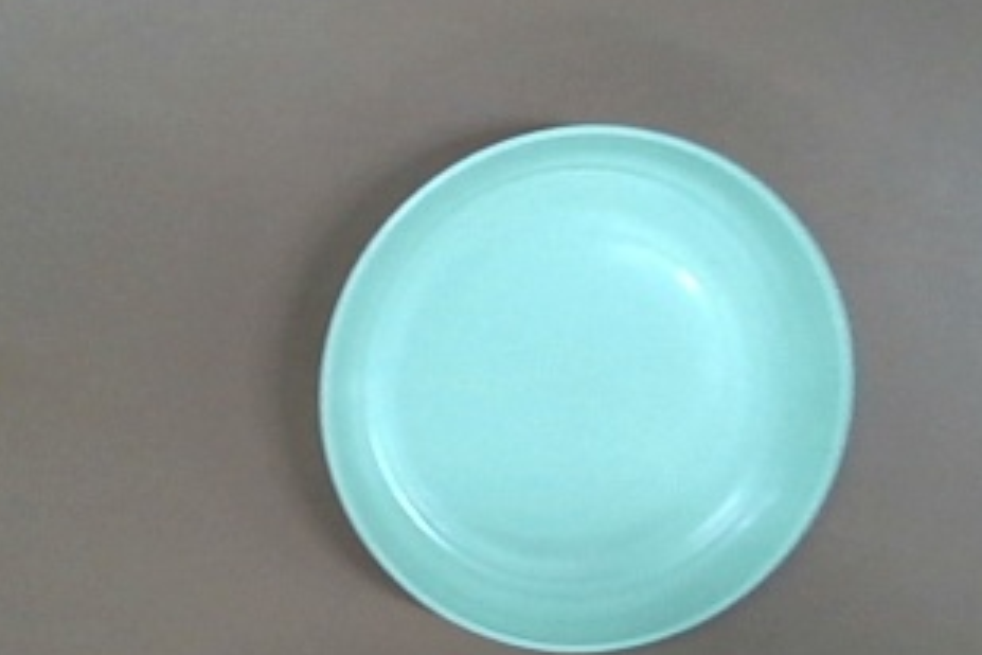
<question>Tell me if the blue plate at pixel 592,379 is wider than 4 inches. Reply YES or NO.</question>
<answer>YES</answer>
<question>Report the depth value at the blue plate at pixel 592,379.</question>
<answer>18.7 inches</answer>
